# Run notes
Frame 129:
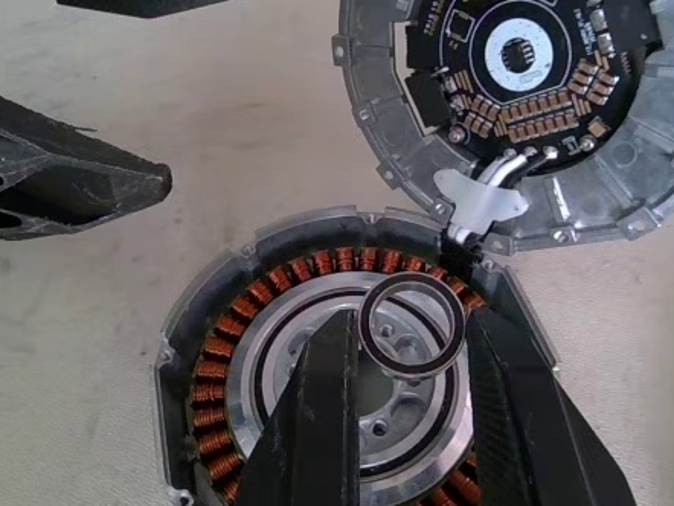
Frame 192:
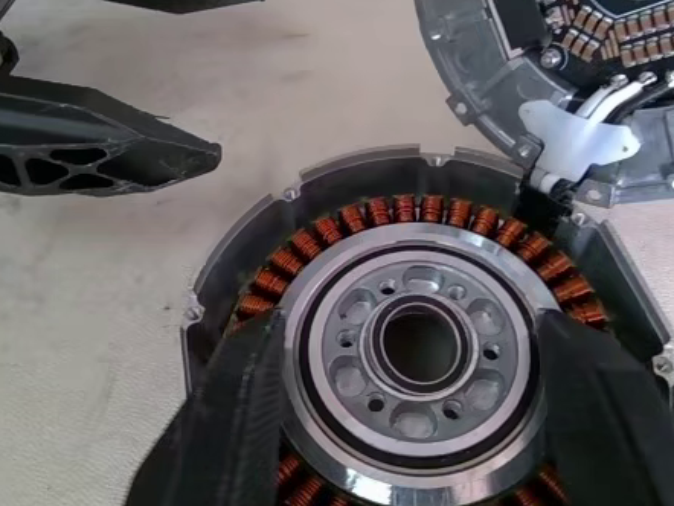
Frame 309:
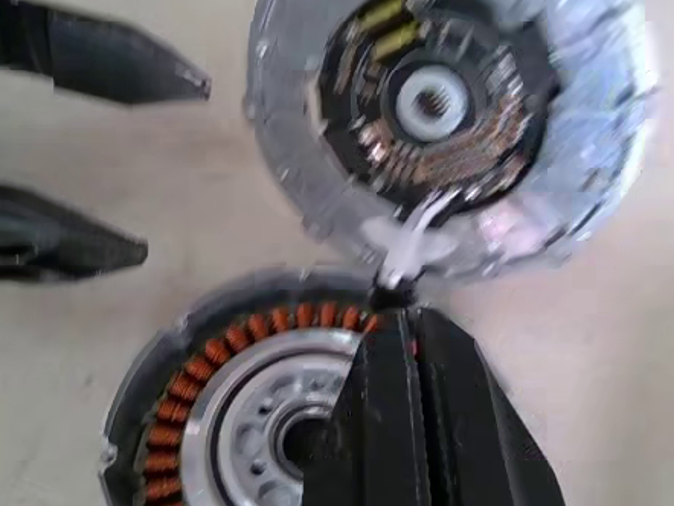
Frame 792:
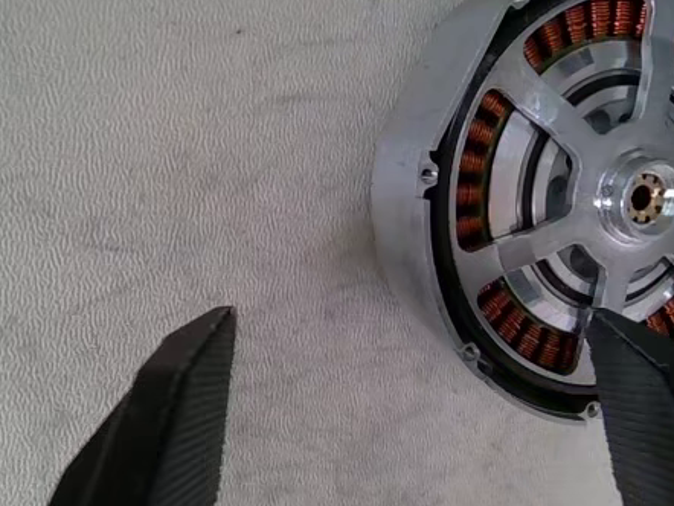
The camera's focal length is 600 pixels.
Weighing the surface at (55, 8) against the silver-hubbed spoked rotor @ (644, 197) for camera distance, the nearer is the surface at (55, 8).
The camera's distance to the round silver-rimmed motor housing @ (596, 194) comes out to 117 millimetres.
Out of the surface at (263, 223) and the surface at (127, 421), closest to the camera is the surface at (127, 421).
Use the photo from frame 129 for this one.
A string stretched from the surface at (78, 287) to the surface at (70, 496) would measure 62 millimetres.
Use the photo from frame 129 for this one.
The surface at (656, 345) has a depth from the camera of 152 millimetres.
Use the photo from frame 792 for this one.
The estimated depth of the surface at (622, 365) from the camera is 89 millimetres.
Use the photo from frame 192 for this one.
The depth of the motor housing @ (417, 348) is 93 millimetres.
